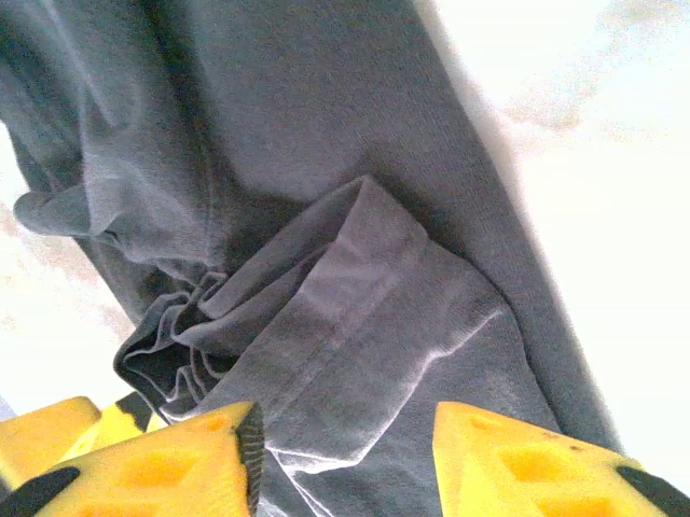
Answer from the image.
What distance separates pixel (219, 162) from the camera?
about 165 millimeters
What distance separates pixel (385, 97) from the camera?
about 124 millimeters
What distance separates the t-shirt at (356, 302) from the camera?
about 136 millimeters
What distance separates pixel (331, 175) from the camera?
about 145 millimeters
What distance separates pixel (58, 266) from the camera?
about 283 millimeters
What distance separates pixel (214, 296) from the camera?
about 170 millimeters
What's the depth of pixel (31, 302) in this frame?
about 337 millimeters
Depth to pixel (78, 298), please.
about 291 millimeters
